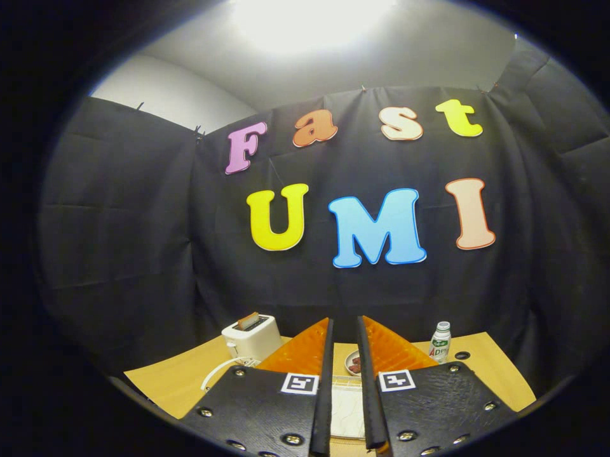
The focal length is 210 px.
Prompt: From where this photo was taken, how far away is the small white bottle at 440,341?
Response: I'd say 36.8 cm.

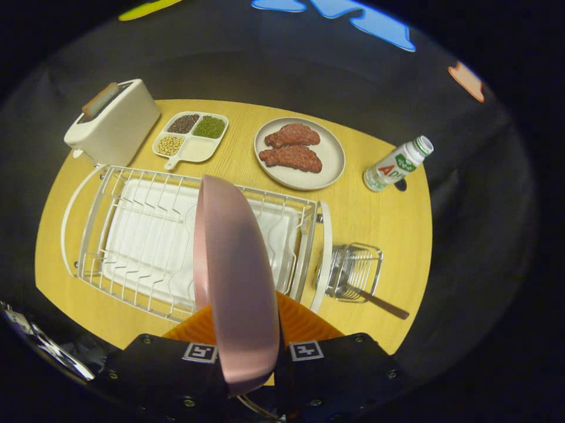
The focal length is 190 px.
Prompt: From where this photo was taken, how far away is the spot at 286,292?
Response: I'd say 30.6 cm.

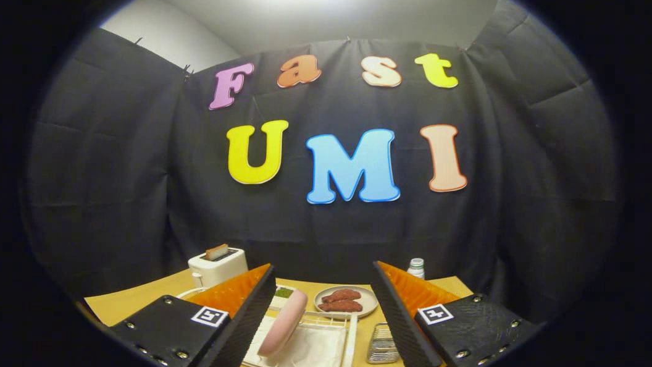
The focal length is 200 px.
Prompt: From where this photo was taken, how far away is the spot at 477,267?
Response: I'd say 61.2 cm.

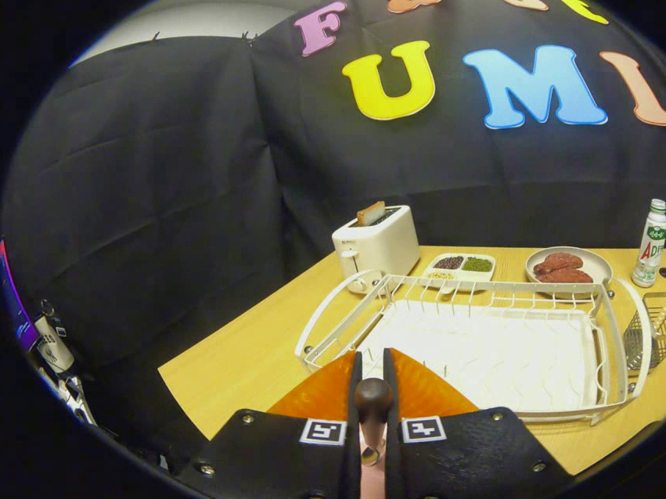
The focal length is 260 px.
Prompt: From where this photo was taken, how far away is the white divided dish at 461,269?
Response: I'd say 53.0 cm.

